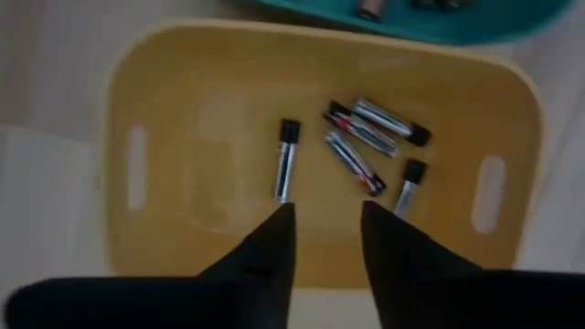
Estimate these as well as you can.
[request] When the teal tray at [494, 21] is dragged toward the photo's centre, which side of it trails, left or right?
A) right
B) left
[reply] A
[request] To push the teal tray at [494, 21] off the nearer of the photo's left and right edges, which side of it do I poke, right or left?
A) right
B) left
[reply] B
